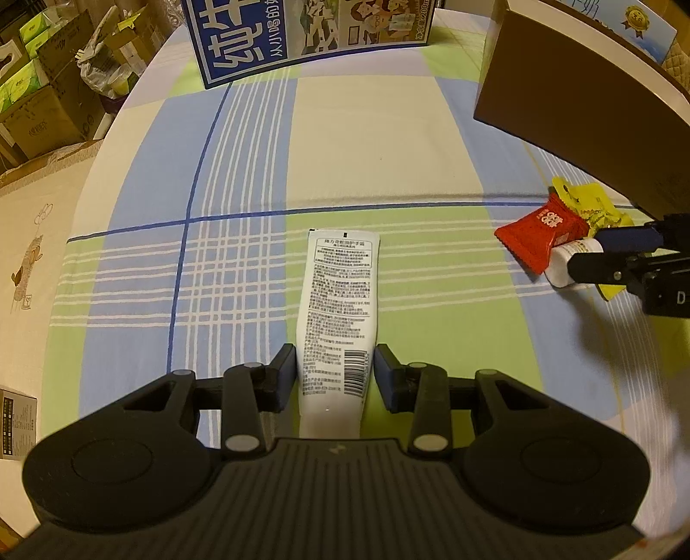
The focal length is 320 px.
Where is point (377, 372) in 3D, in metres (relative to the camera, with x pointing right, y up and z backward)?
(0.018, -0.045, -0.140)

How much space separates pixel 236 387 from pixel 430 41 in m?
0.45

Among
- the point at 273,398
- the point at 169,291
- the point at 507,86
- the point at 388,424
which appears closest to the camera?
the point at 273,398

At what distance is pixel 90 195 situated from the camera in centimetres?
22.2

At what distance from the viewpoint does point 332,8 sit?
0.25m

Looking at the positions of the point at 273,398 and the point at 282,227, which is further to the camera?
the point at 282,227

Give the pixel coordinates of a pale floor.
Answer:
[30,223]

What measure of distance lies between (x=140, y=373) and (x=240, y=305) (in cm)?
7.9

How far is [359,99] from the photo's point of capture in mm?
267

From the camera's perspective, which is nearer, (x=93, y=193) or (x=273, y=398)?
(x=273, y=398)

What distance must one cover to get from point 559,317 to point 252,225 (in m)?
0.22

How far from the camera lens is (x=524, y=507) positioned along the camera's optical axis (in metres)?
0.04

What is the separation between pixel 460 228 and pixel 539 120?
0.478 ft

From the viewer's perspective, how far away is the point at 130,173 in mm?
231

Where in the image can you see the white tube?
(339, 311)

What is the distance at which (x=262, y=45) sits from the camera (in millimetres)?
259

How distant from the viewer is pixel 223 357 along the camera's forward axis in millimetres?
170

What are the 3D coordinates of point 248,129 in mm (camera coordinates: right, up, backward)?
(-76, 123, -249)

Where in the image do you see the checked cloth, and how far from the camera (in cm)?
[371,142], 24.1 cm

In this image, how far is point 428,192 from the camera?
0.22 m
